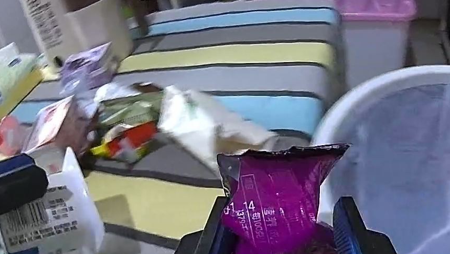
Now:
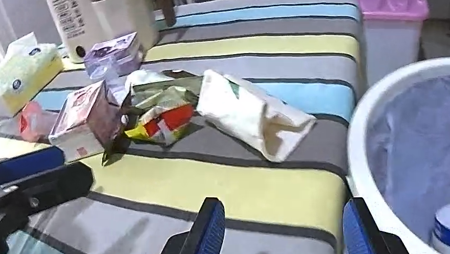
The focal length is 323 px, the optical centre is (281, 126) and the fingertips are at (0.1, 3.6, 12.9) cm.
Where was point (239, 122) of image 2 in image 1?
[197, 141]
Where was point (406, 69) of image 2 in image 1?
[378, 79]
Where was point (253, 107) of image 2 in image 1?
[207, 127]
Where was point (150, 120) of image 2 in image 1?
[113, 138]
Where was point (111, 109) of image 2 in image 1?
[80, 125]
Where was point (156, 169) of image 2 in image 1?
[119, 187]
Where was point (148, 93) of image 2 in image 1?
[116, 108]
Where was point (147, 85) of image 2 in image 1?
[115, 100]
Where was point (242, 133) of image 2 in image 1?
[199, 152]
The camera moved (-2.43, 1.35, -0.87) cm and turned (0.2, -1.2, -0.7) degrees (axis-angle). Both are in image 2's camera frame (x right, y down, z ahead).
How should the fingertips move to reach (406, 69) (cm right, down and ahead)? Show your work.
Match in image 1: (378, 79)
Lens distortion: too large to triangulate
Estimated depth ≈ 27.9 cm
Right of the camera ≈ 11.5 cm
Down from the camera ≈ -5.2 cm
From the fingertips = (right, down, depth) - fingertips = (11.5, -5.2, 27.9) - (0.1, 3.6, 12.9) = (11.4, -8.8, 15.0) cm
Between the fingers? no
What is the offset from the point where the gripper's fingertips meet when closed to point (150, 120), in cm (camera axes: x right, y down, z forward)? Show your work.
Match in image 1: (113, 138)
Lens distortion: too large to triangulate
Estimated depth ≈ 23.6 cm
Right of the camera ≈ -10.1 cm
Down from the camera ≈ -0.5 cm
From the fingertips = (right, down, depth) - fingertips = (-10.1, -0.5, 23.6) - (0.1, 3.6, 12.9) = (-10.2, -4.1, 10.7) cm
Between the fingers? no
